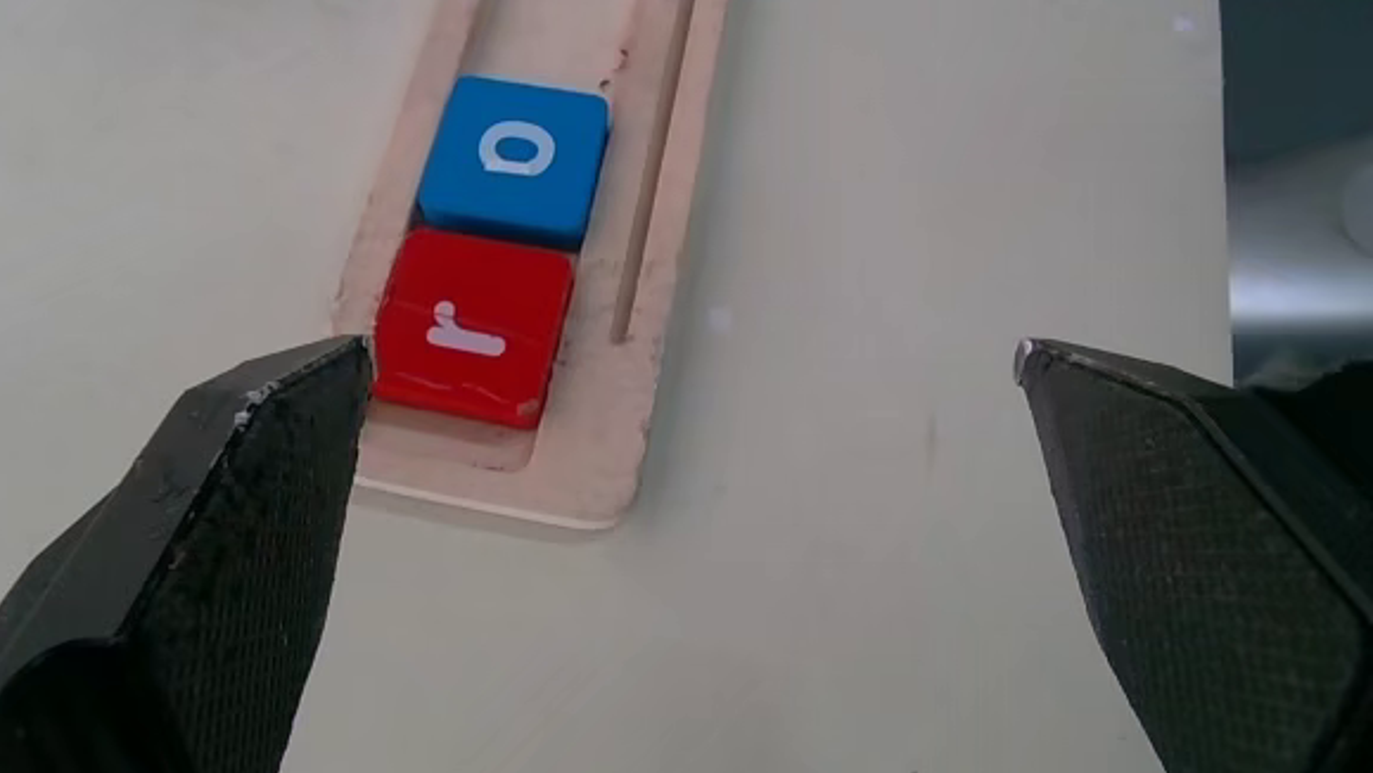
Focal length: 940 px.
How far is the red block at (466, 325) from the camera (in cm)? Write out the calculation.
Real span: about 3.2 cm
Edge pixels: (381, 308), (556, 343)
Span in pixels = sqrt((556 - 381)^2 + (343 - 308)^2) = 178 px
Depth = focal length * real span / span in pixels = 940 * 3.2 / 178 = 16.9 cm
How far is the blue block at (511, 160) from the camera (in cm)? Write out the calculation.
Real span: about 3.2 cm
Edge pixels: (436, 147), (597, 175)
Span in pixels = sqrt((597 - 436)^2 + (175 - 147)^2) = 163 px
Depth = focal length * real span / span in pixels = 940 * 3.2 / 163 = 18.5 cm
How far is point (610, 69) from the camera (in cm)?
19.9
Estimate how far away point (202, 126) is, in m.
0.192
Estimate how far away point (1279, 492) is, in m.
0.065
